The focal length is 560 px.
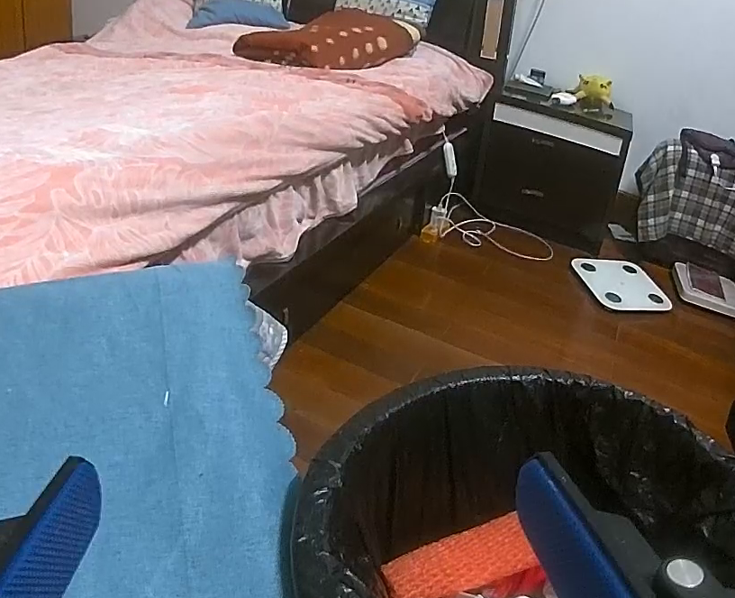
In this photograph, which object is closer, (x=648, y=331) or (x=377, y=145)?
(x=377, y=145)

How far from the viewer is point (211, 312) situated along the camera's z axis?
494 mm

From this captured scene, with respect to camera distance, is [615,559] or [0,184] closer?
[615,559]

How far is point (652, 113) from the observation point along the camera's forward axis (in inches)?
71.77

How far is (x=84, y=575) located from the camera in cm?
26.1

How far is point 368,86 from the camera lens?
4.637 ft

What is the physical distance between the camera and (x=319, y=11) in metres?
2.088

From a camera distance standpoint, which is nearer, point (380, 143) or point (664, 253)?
point (380, 143)

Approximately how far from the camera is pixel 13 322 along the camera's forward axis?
442mm

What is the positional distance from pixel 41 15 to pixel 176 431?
3528 mm

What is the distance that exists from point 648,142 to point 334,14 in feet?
4.161

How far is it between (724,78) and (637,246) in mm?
752

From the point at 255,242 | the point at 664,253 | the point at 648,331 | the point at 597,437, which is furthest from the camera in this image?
the point at 664,253

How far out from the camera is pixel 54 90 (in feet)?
3.910

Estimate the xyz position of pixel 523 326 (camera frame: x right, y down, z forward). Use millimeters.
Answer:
(418, 73, 1433)

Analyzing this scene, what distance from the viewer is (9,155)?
2.218 feet

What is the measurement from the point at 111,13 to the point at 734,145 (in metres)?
3.303

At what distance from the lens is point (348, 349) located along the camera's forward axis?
127.8cm

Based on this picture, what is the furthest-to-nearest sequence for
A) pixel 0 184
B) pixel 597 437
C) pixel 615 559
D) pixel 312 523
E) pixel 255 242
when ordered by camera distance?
pixel 255 242, pixel 0 184, pixel 597 437, pixel 312 523, pixel 615 559

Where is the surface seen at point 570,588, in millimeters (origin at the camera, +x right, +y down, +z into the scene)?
(40, 54, 89)

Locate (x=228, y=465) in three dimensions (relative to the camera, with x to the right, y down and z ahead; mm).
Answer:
(-92, 113, 352)

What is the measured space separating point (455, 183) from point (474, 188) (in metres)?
0.126

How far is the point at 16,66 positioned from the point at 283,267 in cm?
131.2
